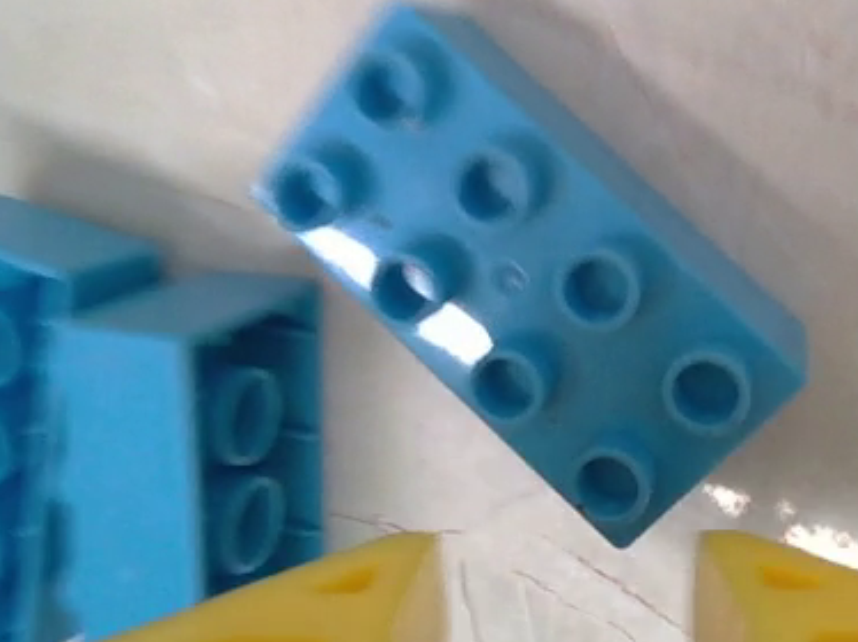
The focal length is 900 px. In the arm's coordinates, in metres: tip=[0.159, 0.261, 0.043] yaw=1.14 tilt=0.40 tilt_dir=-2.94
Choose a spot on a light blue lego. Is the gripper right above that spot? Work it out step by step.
Light blue lego: at (186, 384)
Where the gripper would land: (590, 527)
Error right in the picture: about -0.046 m
Error up in the picture: about 0.016 m
Picture right, in the arm's axes = (cos(yaw), sin(yaw)) = (cos(1.14), sin(1.14)) = (0.418, 0.909)
Picture up, in the arm's axes = (-sin(yaw), cos(yaw)) = (-0.909, 0.418)
Move = error right * picture right + error up * picture up = -0.046 * (0.418, 0.909) + 0.016 * (-0.909, 0.418) = (-0.034, -0.035) m
Goal = tip + move = (0.159, 0.261) + (-0.034, -0.035) = (0.125, 0.226) m
Distance to move = sqrt((-0.034)^2 + (-0.035)^2) = 0.049 m
Lined up (within 0.02 m)? 0.049 >= 0.02, so no
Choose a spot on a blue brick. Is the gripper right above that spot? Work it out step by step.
Blue brick: at (558, 294)
Where the gripper would land: (590, 527)
Error right in the picture: about -0.004 m
Error up in the picture: about 0.027 m
Picture right, in the arm's axes = (cos(yaw), sin(yaw)) = (cos(1.14), sin(1.14)) = (0.418, 0.909)
Picture up, in the arm's axes = (-sin(yaw), cos(yaw)) = (-0.909, 0.418)
Move = error right * picture right + error up * picture up = -0.004 * (0.418, 0.909) + 0.027 * (-0.909, 0.418) = (-0.026, 0.008) m
Goal = tip + move = (0.159, 0.261) + (-0.026, 0.008) = (0.133, 0.269) m
Distance to move = sqrt((-0.026)^2 + 0.008^2) = 0.027 m
Lined up (within 0.02 m)? 0.027 >= 0.02, so no
